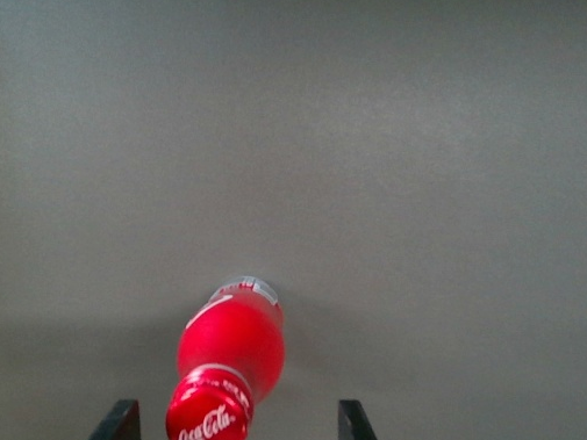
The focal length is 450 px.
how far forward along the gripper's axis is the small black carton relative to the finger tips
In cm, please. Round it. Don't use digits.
Small black carton not visible
